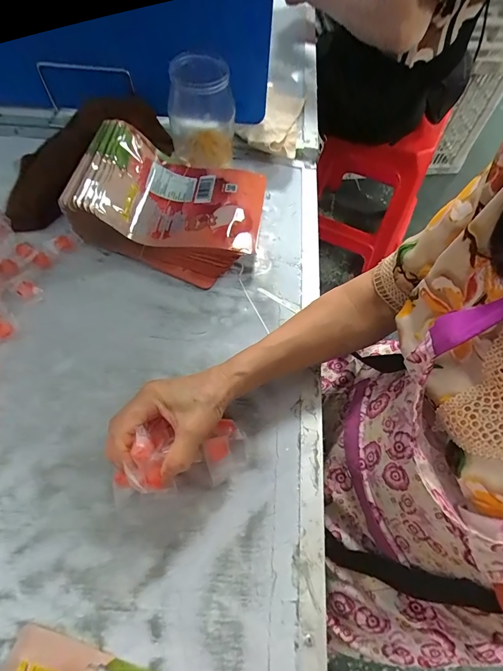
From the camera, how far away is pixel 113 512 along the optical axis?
1.176 feet

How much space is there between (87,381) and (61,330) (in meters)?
0.085

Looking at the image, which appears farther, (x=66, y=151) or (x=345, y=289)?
(x=66, y=151)

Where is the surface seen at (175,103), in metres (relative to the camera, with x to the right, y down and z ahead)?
(-0.108, -0.327, 0.505)

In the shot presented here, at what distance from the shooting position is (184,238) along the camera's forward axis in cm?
47.9

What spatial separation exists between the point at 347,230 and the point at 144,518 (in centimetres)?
98.7

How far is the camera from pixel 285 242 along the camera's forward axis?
532 millimetres

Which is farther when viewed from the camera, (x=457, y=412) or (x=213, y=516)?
(x=213, y=516)

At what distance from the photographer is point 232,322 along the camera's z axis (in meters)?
0.469

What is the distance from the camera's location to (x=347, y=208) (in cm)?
149.2

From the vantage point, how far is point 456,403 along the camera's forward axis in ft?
0.857

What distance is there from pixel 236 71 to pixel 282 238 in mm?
261

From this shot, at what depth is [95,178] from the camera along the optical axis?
43.9 cm

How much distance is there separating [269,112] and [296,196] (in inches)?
6.26

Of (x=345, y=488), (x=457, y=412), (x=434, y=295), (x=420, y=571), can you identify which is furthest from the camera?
(x=345, y=488)

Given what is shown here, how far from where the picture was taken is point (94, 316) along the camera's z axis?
0.470 meters

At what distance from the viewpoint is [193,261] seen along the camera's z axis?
19.14 inches

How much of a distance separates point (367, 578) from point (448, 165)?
1.680 metres

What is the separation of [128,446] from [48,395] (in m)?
0.156

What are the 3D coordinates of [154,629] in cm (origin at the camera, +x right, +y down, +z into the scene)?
(-8.6, 26.1, 31.8)

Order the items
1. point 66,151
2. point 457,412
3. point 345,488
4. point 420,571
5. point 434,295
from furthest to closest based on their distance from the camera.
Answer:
point 66,151
point 345,488
point 420,571
point 434,295
point 457,412

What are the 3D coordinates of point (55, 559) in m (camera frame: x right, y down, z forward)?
(-0.186, 0.213, 0.340)

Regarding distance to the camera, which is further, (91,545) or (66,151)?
(66,151)
